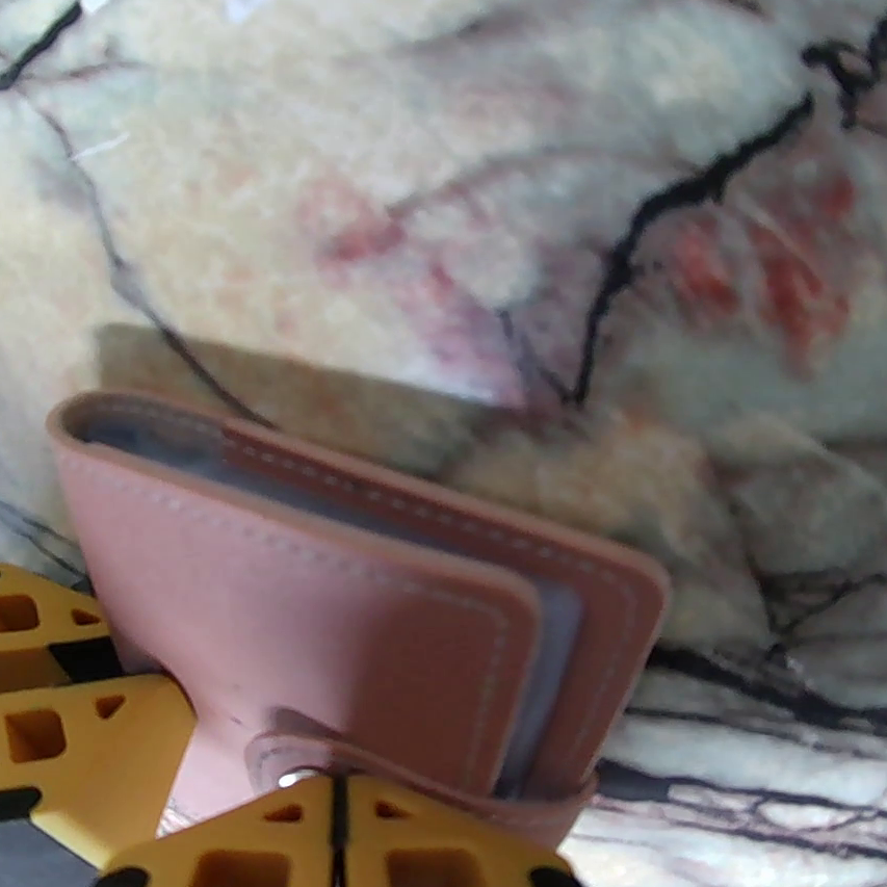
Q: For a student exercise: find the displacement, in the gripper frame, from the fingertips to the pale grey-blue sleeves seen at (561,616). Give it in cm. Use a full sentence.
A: The end effector reaches the pale grey-blue sleeves seen at (561,616) with its fingertips after moving 2.1 centimetres right, 3.1 centimetres up and 0.5 centimetres back.
